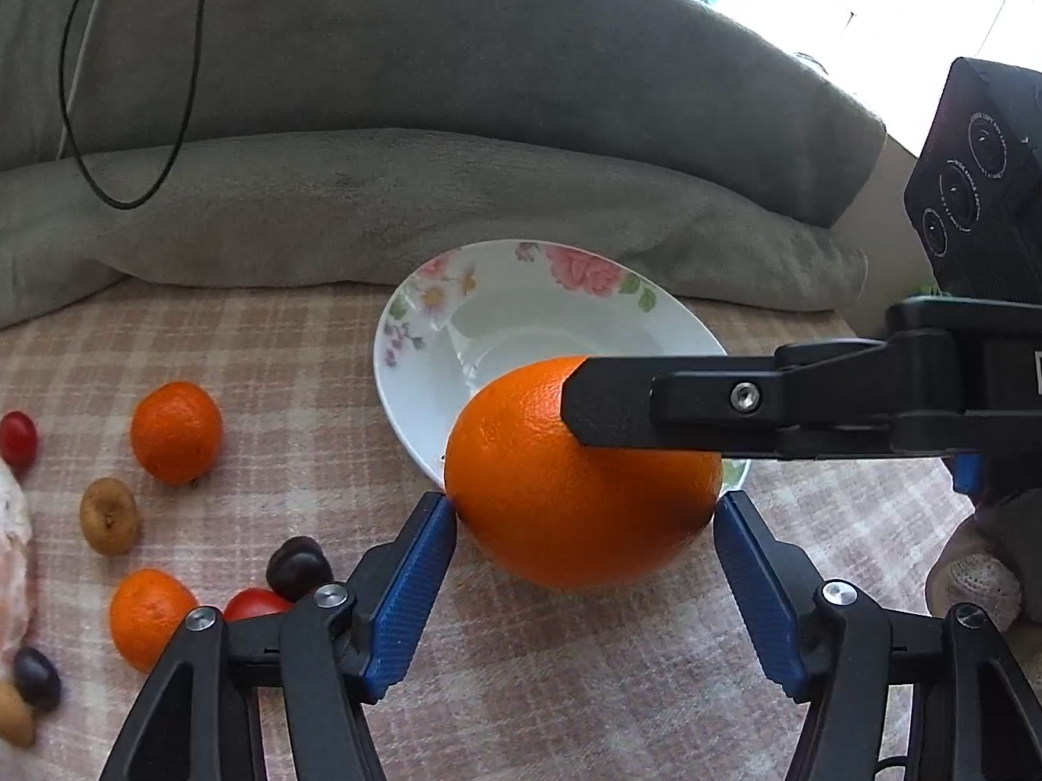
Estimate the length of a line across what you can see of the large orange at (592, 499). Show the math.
Physical span ≈ 6.3 cm
Opposite edges: (465, 407), (673, 557)
Apparent span = √((673 − 465)² + (557 − 407)²) = 256 px
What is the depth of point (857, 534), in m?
0.25
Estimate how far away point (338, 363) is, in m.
0.20
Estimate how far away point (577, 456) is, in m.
0.10
